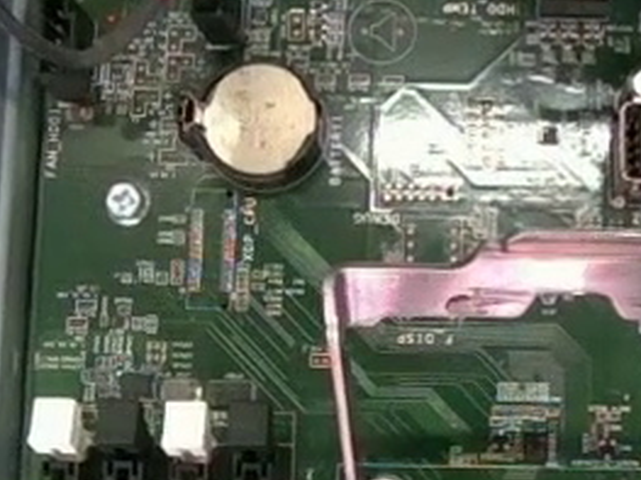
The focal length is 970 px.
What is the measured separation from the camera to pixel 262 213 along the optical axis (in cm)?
17.7

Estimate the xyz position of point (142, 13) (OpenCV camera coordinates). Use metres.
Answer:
(-0.028, -0.036, 0.169)

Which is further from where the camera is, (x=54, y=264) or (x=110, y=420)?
(x=54, y=264)

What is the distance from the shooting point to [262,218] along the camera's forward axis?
177mm

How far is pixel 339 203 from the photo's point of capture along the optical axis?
0.576ft

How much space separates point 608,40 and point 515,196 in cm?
3.4

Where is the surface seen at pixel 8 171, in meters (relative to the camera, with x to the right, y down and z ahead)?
(-0.052, -0.011, 0.179)

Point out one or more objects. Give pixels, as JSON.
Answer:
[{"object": "cpu cover", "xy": [561, 286]}]

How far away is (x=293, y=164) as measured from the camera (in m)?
0.172

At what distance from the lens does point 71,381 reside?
17.6 centimetres

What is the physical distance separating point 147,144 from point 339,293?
3.02 inches

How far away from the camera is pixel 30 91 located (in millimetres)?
186

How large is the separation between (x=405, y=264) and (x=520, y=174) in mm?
26

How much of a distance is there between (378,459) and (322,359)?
2.0 centimetres

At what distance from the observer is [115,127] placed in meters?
0.185

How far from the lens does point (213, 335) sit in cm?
17.4

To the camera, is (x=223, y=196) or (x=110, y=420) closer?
(x=110, y=420)
